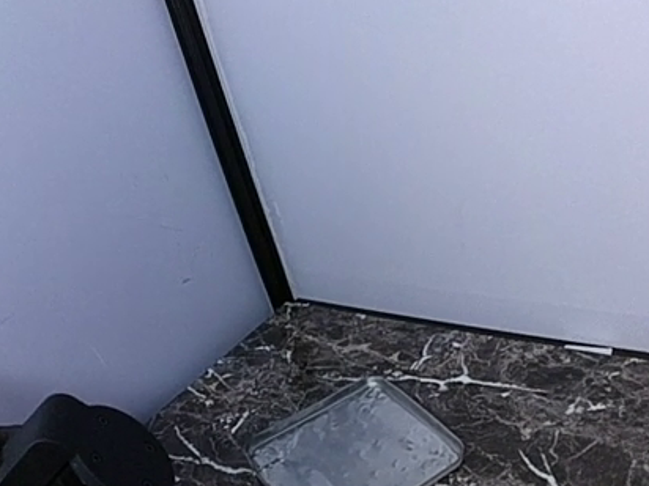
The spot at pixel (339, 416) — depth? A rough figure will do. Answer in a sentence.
The picture puts the spot at pixel (339, 416) at a depth of 24 inches.
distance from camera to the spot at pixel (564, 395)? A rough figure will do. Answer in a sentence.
In camera coordinates, the spot at pixel (564, 395) has a depth of 21 inches.
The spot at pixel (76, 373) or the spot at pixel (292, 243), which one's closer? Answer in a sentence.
For the spot at pixel (292, 243) versus the spot at pixel (76, 373), closer to the camera is the spot at pixel (76, 373).
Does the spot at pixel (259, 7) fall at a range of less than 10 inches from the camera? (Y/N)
N
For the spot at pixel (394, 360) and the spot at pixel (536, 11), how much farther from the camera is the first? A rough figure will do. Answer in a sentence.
The difference in camera distance, the spot at pixel (394, 360) minus the spot at pixel (536, 11), is 8 inches.
